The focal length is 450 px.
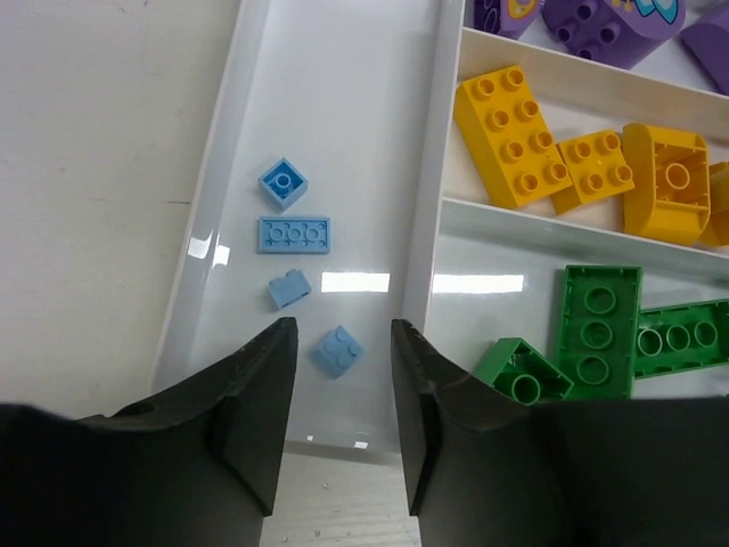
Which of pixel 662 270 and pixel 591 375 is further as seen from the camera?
pixel 662 270

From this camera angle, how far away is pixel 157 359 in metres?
0.148

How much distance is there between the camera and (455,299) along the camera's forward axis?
0.209m

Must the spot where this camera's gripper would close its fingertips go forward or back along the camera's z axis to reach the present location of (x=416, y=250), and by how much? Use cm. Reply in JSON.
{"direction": "forward", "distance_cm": 4.8}

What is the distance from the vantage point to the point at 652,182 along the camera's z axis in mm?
209

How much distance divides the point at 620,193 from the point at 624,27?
0.078 m

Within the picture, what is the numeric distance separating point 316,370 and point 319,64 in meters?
0.148

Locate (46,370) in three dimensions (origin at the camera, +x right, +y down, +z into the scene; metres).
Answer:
(-0.133, 0.038, 0.182)

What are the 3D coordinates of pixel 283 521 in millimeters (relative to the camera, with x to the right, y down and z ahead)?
(-36, 103, 188)

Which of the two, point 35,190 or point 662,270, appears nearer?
point 35,190

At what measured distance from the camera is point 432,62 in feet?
0.744

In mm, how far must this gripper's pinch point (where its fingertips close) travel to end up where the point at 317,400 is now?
61

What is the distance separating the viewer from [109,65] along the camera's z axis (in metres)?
0.204

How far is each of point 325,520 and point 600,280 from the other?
0.538 ft

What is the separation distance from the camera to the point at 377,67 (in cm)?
22.2

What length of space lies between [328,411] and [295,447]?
2.1cm

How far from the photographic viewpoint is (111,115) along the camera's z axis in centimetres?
20.1

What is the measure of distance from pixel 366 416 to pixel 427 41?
0.189 meters

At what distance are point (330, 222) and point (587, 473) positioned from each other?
182 mm

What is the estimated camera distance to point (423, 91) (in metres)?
0.224

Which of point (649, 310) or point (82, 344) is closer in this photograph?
point (82, 344)

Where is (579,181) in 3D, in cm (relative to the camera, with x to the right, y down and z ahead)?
(9.9, -4.6, 20.6)

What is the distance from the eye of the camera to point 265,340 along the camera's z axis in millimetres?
120

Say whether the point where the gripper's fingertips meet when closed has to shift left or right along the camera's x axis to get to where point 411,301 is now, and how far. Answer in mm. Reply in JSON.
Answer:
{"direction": "right", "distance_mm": 25}

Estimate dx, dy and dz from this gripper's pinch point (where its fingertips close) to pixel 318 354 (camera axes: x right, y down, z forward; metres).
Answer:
(-0.015, 0.016, 0.039)
